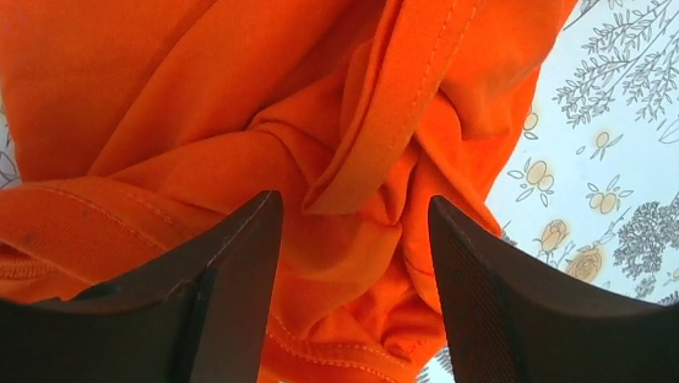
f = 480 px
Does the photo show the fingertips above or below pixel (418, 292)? Above.
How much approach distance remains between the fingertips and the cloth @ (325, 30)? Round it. Approx. 5 centimeters.
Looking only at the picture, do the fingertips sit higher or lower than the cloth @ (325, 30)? Lower.
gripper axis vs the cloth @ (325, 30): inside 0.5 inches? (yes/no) no
